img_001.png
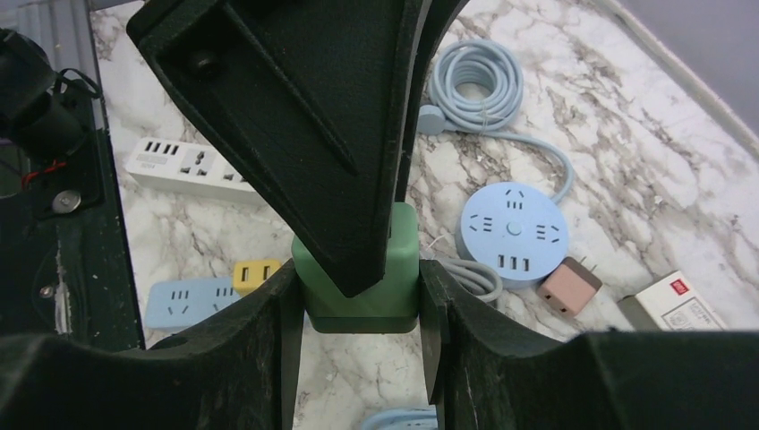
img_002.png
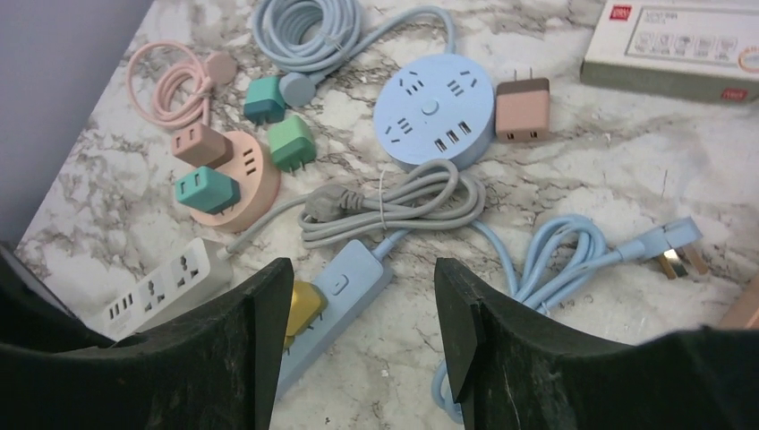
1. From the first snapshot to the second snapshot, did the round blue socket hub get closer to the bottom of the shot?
no
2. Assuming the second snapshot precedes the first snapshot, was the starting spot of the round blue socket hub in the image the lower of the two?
no
